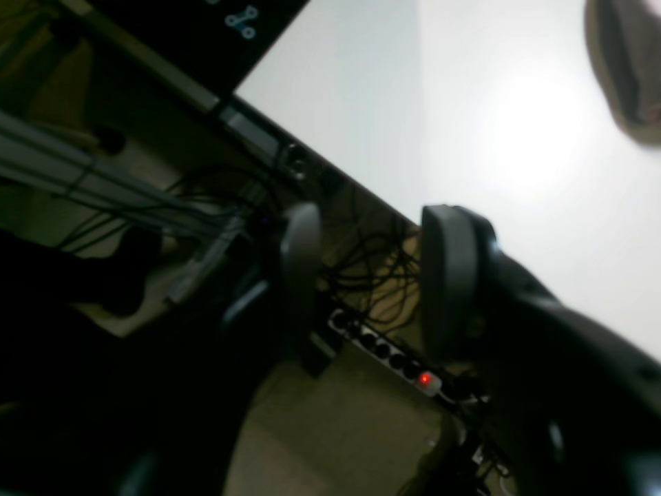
The depth of pixel (x=589, y=313) is 0.229 metres.
The estimated depth of the power strip located at (x=401, y=362) from the camera is 0.882 metres.
Seen from the camera, pixel (x=410, y=97) lies at a depth of 0.271 metres.
The vector from the power strip located at (x=401, y=362) to pixel (x=589, y=313) has a length of 0.692 metres.
The distance between the camera and pixel (x=302, y=416) comes out to 0.979 metres.
From the lens, pixel (x=441, y=449) is about 0.917 metres away.
For pixel (x=179, y=181) versus pixel (x=377, y=72), closer to the camera is pixel (x=377, y=72).
